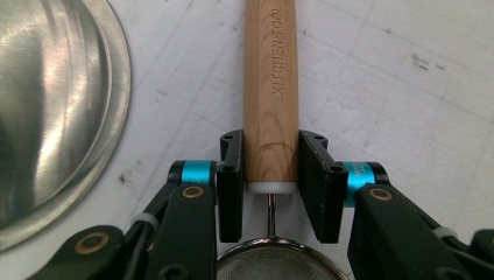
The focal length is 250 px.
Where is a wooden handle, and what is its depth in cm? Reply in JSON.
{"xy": [269, 58], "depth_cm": 9.3}
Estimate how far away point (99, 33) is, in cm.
11.9
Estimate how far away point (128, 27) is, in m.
0.12
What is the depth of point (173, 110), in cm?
11.6
